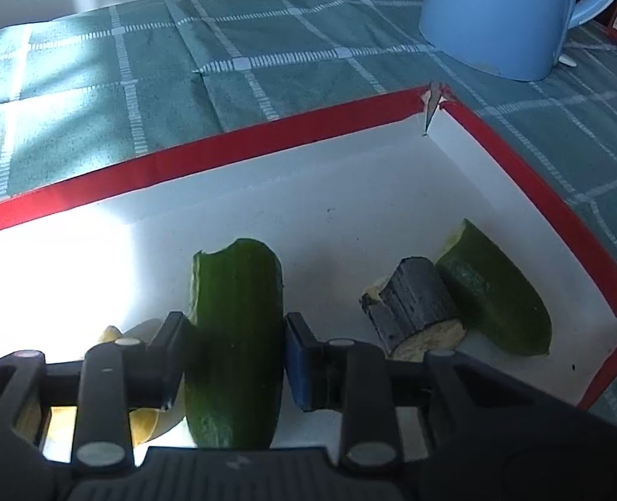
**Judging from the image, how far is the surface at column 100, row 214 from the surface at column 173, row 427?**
I'd say 11.1 cm.

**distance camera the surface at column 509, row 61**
I'd say 37.3 cm.

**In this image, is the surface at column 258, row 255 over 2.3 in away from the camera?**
yep

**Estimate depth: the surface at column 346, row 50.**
The depth is 36.7 cm.

